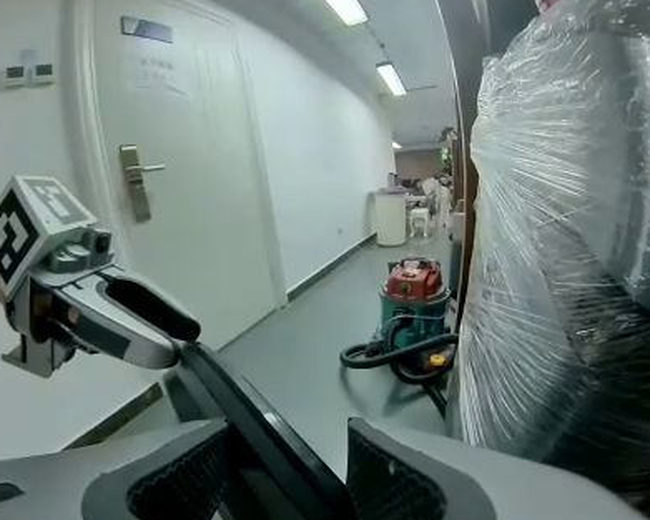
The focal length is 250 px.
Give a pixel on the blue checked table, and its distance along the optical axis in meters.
I don't see the blue checked table anywhere in the frame.
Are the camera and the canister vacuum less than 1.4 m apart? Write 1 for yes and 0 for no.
1
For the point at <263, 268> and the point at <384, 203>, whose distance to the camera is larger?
The point at <384, 203>.
